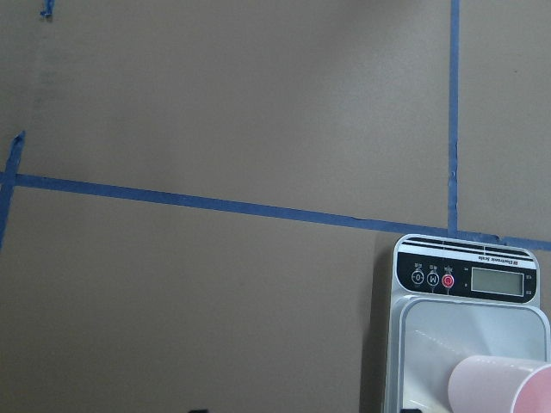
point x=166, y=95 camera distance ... 0.37 meters.
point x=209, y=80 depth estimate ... 0.37 meters.
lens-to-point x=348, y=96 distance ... 0.39 meters.
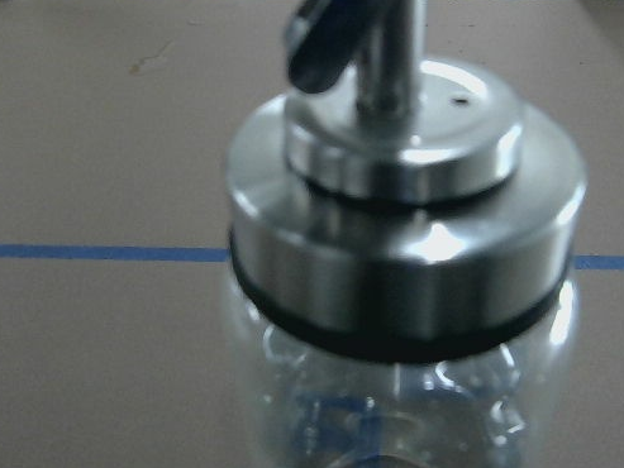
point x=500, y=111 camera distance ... 0.08 meters.
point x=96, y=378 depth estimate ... 0.26 meters.
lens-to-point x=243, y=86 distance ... 0.46 meters.
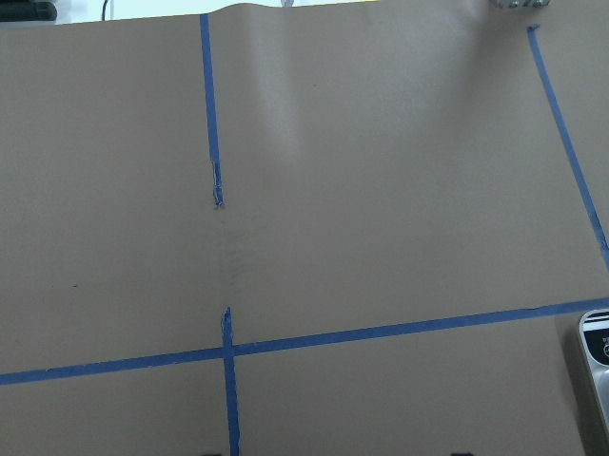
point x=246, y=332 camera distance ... 0.43 meters.
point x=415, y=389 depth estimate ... 0.42 meters.
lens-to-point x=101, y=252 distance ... 0.45 meters.
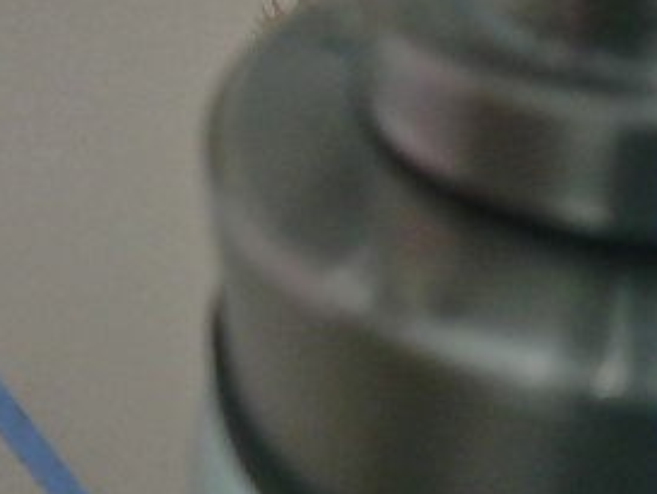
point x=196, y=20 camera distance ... 0.42 meters.
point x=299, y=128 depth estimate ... 0.25 meters.
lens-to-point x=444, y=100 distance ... 0.22 meters.
